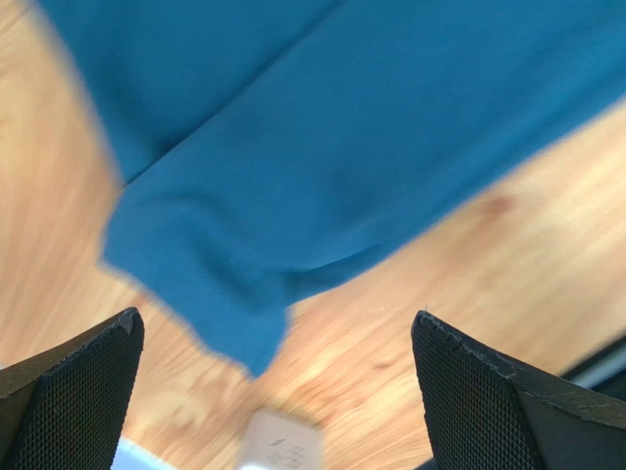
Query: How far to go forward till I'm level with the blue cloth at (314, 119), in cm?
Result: 13.4 cm
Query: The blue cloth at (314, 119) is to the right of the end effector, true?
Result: yes
